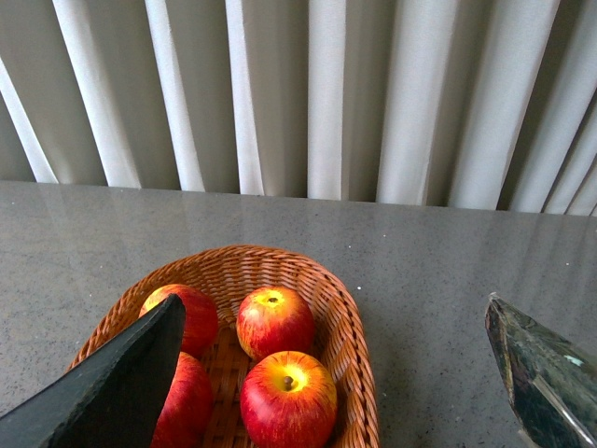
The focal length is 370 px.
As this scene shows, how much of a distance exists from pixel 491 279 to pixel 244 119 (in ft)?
1.436

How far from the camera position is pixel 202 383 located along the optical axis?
0.279 metres

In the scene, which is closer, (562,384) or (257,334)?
(562,384)

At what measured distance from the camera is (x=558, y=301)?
18.01 inches

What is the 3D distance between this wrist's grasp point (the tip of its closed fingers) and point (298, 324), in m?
0.234

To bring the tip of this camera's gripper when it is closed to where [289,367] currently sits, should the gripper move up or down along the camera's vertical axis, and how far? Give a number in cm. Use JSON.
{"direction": "down", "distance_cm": 8.1}

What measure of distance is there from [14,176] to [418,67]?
32.73 inches

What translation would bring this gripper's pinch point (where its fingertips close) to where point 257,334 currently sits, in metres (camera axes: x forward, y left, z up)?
(0.221, 0.044, -0.070)

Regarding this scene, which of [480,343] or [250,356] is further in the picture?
[480,343]

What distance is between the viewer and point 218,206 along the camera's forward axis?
66.5 cm

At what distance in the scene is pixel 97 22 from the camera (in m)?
0.562

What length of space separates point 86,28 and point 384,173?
1.719 ft

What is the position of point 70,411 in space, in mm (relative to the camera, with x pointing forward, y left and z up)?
(60, 37, -30)

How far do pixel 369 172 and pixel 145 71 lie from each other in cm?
42.6

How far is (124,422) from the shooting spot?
7.3 cm

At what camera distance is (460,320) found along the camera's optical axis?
430 millimetres

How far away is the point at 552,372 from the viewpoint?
0.074m

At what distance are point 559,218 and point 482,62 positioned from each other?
30.0 cm

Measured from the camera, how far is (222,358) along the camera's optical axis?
0.361m

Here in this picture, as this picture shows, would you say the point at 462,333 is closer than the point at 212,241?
Yes

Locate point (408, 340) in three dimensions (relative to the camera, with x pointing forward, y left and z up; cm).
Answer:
(40.5, -12.0, -12.1)

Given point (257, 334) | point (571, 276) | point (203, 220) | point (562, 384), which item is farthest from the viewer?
point (203, 220)

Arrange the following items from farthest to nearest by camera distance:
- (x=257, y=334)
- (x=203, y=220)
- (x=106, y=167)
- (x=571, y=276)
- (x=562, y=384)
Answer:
(x=106, y=167), (x=203, y=220), (x=571, y=276), (x=257, y=334), (x=562, y=384)

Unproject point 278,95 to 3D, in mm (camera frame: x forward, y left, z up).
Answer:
(599, 31, 216)

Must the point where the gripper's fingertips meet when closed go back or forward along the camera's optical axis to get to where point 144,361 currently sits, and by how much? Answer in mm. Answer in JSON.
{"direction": "back", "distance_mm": 23}

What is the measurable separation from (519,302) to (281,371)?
339 millimetres

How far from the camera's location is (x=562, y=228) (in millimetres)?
604
